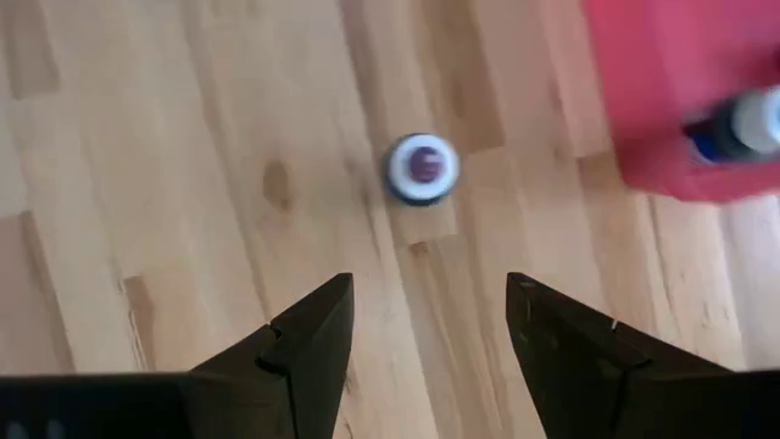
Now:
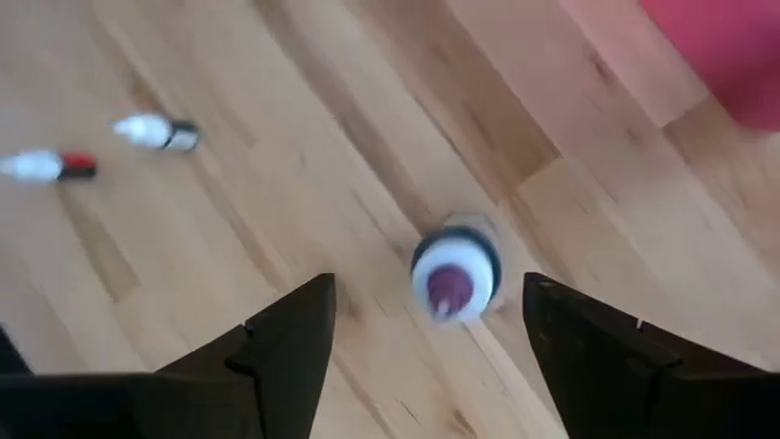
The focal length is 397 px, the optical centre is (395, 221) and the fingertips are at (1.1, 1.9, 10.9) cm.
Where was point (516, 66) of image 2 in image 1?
[500, 66]
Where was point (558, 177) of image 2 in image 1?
[496, 161]
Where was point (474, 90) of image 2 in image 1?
[465, 71]
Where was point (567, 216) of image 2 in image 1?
[491, 193]
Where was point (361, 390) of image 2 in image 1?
[259, 275]
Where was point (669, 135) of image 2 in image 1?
[579, 165]
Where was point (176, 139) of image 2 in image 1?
out of view
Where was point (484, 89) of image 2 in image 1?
[472, 72]
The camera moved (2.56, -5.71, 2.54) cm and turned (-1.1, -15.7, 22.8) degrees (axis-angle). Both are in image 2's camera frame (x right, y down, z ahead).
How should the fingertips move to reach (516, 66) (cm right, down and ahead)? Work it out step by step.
Same point in image 1: (500, 66)
Lens distortion: small
Without the rotation = (500, 66) rotated by (1.1, 15.7, -22.8) degrees = (546, -12)
Shift in y = -12 - 66 = -78 px
Pixels from centre = -12 - 221 = -233 px
Depth = (focal length * move down - pixels from centre * move ahead) / shift = (397 * (-5.71) - (-233) * 2.54) / (-78) = (-2266.87 - (-591.82)) / (-78) = -1675.05 / (-78) = 21.5 cm
Right of the camera = (x - centre x) * depth / focal length = (516 - 395) * 21.5 / 397 = 6.6 cm
Down from the camera = (y - centre y) * depth / focal length = (66 - 221) * 21.5 / 397 = -8.4 cm
Offset = (right, down, depth) - fingertips = (6.6, -8.4, 21.5) - (1.1, 1.9, 10.9) = (5.5, -10.3, 10.6) cm
Between the fingers? no
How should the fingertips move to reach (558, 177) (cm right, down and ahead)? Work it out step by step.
Same point in image 1: (496, 161)
Lens distortion: small
Without the rotation = (496, 161) rotated by (1.1, 15.7, -22.8) degrees = (583, 85)
Shift in y = 85 - 177 = -92 px
Pixels from centre = 85 - 221 = -136 px
Depth = (focal length * move down - pixels from centre * move ahead) / shift = (397 * (-5.71) - (-136) * 2.54) / (-92) = (-2266.87 - (-345.44)) / (-92) = -1921.43 / (-92) = 20.9 cm
Right of the camera = (x - centre x) * depth / focal length = (558 - 395) * 20.9 / 397 = 8.6 cm
Down from the camera = (y - centre y) * depth / focal length = (177 - 221) * 20.9 / 397 = -2.3 cm
Offset = (right, down, depth) - fingertips = (8.6, -2.3, 20.9) - (1.1, 1.9, 10.9) = (7.5, -4.2, 10.0) cm
Between the fingers? no
